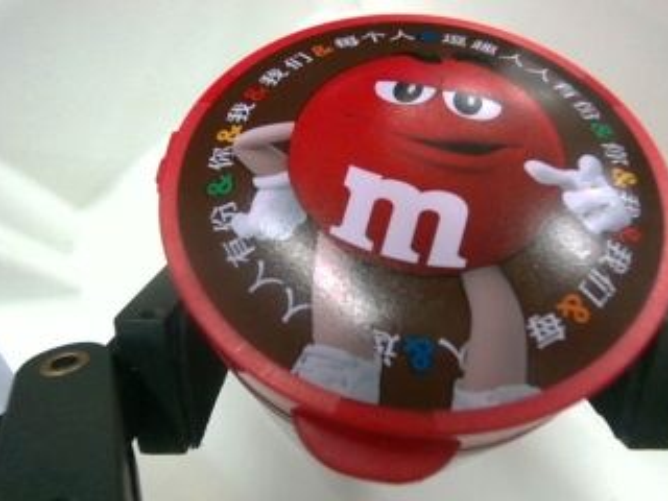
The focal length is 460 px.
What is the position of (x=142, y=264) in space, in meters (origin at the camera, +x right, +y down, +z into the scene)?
(-0.076, 0.005, 0.187)

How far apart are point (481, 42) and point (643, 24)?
0.257ft

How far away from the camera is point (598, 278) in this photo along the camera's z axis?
0.208ft

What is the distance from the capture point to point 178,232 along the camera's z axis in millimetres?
70

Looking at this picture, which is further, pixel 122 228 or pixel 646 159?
pixel 122 228

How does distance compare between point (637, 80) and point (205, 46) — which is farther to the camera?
point (205, 46)

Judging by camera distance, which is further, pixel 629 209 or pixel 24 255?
pixel 24 255

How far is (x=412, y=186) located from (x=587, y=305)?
0.101 feet

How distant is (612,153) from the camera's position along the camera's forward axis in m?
0.074

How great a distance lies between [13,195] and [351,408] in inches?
6.41

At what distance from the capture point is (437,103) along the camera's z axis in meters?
0.079

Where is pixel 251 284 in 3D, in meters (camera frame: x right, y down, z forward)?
(-0.012, 0.005, 0.065)

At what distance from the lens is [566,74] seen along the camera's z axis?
0.083 meters

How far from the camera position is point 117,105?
0.181 m

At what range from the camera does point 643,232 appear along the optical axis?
67 mm

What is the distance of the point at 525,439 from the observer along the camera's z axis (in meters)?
0.139

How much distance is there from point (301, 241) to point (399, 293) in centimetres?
1.7

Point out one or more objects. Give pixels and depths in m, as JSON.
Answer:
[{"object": "candy cup", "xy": [414, 228], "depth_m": 0.067}]
